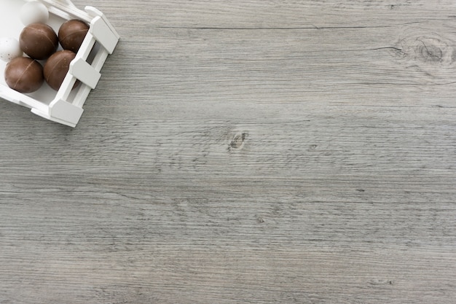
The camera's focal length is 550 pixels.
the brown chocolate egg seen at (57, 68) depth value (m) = 0.54
